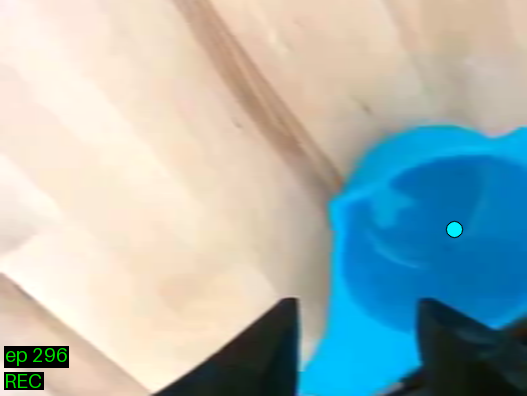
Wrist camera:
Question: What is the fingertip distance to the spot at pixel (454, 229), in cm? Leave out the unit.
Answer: 7.6

